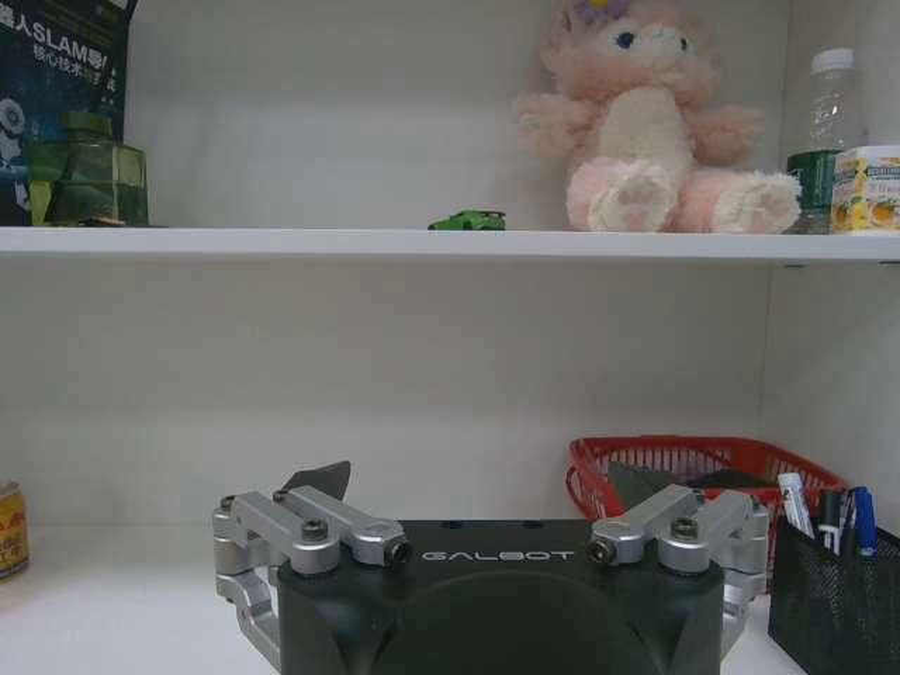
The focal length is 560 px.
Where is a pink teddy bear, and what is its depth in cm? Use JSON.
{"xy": [629, 63], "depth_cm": 54.2}
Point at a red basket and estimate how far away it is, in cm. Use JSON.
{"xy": [692, 457], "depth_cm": 68.9}
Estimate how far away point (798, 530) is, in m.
0.450
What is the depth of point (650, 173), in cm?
44.4
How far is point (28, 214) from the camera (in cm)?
52.3
